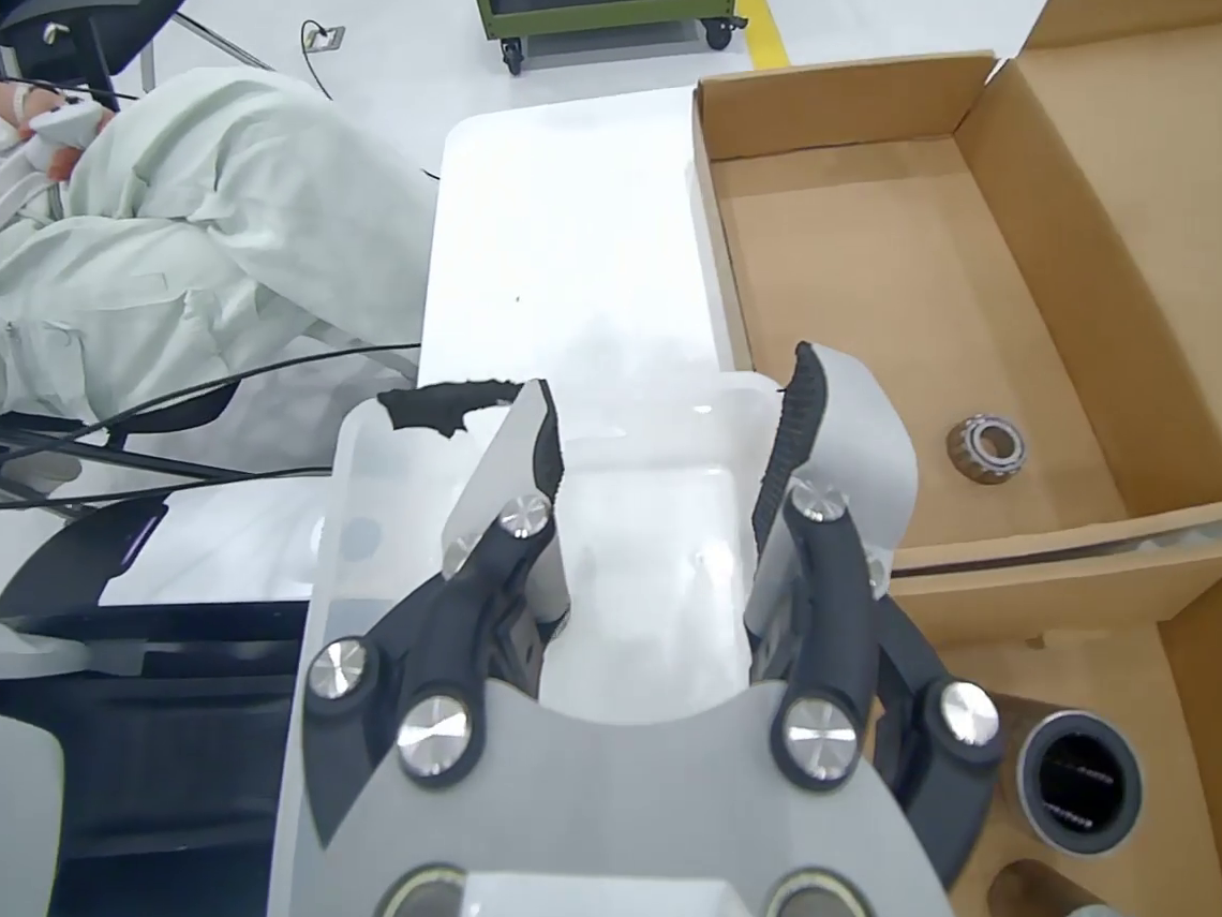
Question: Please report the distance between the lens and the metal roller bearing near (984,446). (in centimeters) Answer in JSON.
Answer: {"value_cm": 28.3}

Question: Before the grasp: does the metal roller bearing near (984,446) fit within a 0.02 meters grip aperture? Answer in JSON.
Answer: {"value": false}

